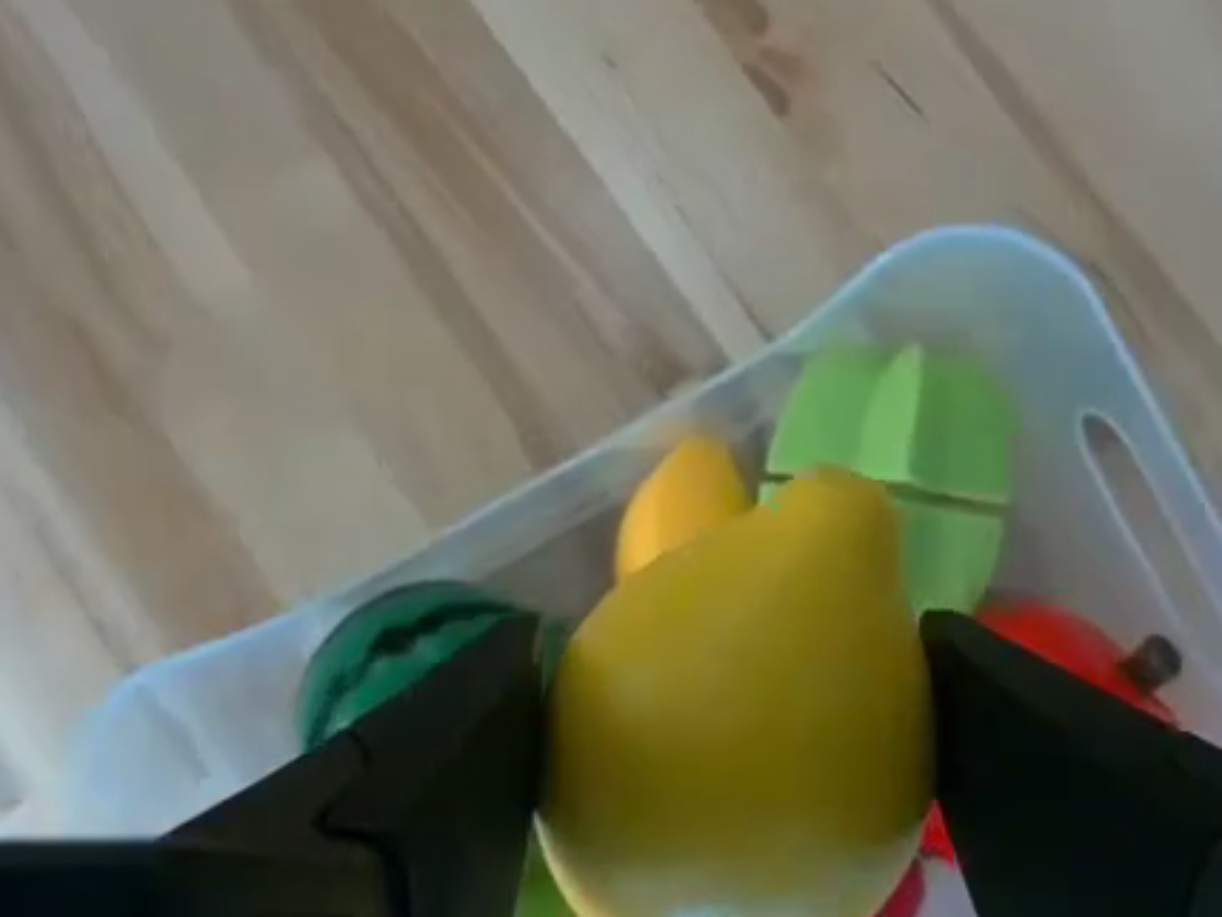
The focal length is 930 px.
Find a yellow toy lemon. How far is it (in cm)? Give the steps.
Location: (743, 729)
Edge pixels: (549, 727), (932, 727)
Size in pixels = 932 - 549 = 383 px
Real size ≈ 3.9 cm
Distance = focal length * real size / size in pixels = 930 * 3.9 / 383 = 9.5 cm
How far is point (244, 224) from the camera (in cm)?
25.5
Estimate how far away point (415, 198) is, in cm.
24.9
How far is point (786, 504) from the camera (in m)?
0.101
